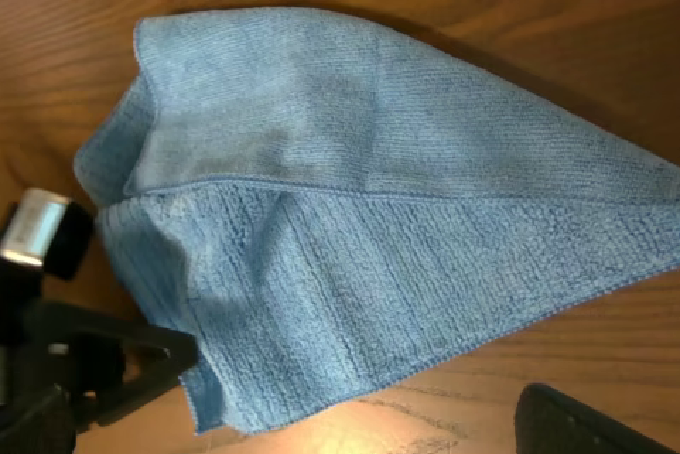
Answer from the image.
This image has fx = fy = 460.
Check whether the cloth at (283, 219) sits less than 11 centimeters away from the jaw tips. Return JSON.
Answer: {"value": false}
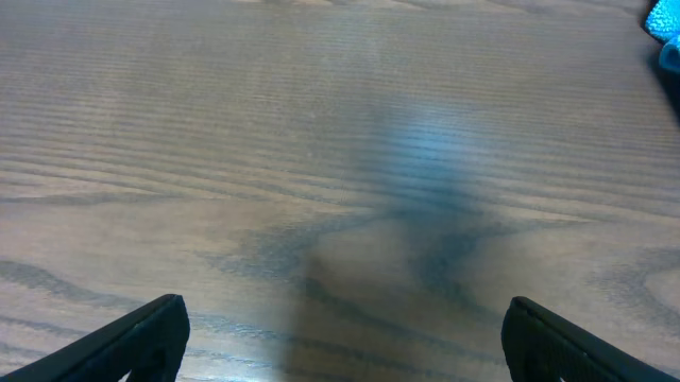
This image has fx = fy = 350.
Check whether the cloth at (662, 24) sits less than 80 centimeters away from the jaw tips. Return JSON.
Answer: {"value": true}
